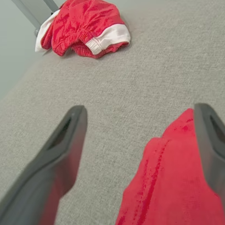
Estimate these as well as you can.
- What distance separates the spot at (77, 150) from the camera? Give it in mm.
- Somewhere near 93mm.
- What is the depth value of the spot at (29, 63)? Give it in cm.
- It's 110.1cm away.
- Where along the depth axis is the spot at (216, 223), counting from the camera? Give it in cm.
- Estimated at 12.8cm.
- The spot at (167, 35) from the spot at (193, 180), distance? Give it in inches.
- About 9.4in apart.
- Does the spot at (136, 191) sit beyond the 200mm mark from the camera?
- No
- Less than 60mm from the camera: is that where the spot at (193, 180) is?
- No
